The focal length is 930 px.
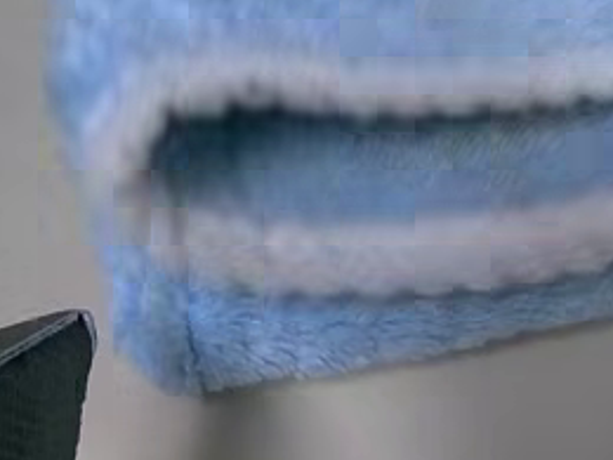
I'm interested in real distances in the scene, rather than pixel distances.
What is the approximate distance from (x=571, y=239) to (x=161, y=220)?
0.058m

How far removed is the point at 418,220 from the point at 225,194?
0.028 meters

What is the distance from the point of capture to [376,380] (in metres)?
0.127

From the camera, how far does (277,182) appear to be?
0.435 feet

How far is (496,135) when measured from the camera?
0.139 metres

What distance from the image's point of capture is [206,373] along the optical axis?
125mm

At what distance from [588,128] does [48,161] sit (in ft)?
0.266

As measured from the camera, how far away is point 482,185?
13.6 centimetres

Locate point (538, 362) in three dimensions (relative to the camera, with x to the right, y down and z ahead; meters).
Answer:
(0.032, 0.018, 0.128)

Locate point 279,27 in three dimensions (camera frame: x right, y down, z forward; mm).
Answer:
(-4, -30, 139)

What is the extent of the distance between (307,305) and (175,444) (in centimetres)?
2.6

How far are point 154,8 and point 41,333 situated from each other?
69 millimetres

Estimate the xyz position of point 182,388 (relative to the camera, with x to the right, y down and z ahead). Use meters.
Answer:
(-0.017, 0.021, 0.124)

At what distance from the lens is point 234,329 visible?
127 mm

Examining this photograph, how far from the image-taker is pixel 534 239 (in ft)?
0.434

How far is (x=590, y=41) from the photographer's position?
148 millimetres

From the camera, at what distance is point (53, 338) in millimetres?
87

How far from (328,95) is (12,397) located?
73 mm
